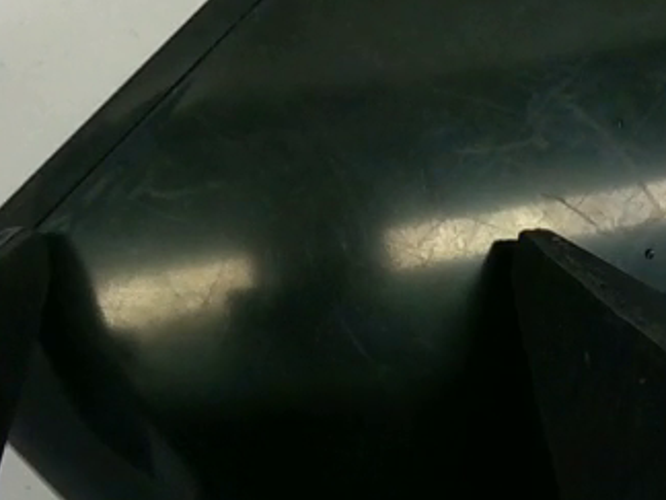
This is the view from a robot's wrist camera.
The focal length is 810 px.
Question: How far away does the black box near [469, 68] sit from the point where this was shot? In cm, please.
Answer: 15.8 centimeters

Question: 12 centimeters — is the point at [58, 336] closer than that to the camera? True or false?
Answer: false

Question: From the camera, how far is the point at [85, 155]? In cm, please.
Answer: 15.5 centimeters

